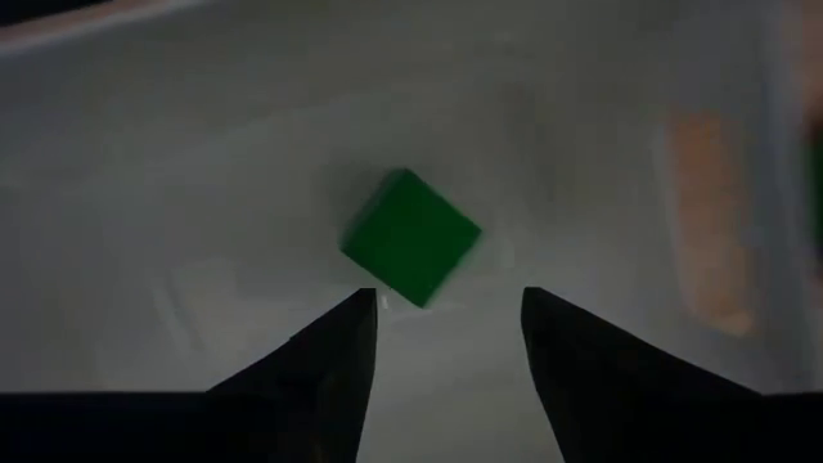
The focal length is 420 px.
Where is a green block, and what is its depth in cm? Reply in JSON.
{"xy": [409, 238], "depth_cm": 12.1}
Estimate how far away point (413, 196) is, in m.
0.119
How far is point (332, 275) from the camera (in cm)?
14.9
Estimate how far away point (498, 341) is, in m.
0.164
